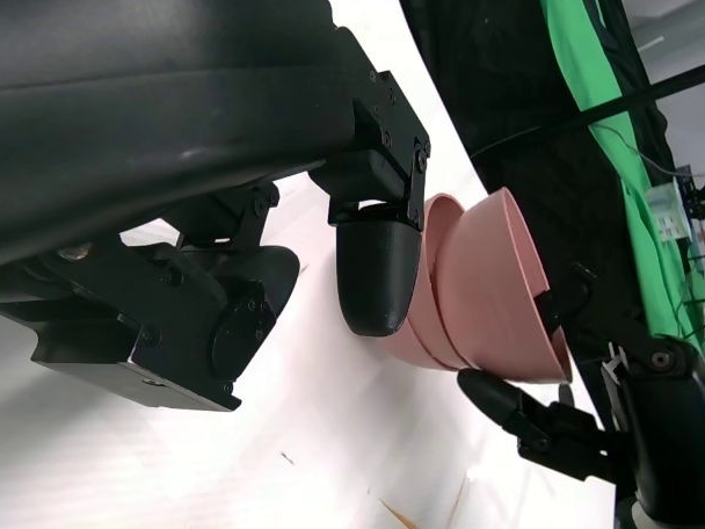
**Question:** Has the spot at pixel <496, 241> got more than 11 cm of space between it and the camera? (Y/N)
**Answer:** Y

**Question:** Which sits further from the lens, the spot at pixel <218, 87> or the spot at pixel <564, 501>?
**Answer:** spot at pixel <564, 501>

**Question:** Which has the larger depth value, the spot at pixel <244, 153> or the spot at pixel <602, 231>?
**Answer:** spot at pixel <602, 231>

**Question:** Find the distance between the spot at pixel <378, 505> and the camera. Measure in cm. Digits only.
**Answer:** 30.2

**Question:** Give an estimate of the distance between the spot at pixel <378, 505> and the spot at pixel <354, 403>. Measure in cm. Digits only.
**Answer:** 6.8

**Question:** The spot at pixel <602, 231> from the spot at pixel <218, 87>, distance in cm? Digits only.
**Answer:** 89.2

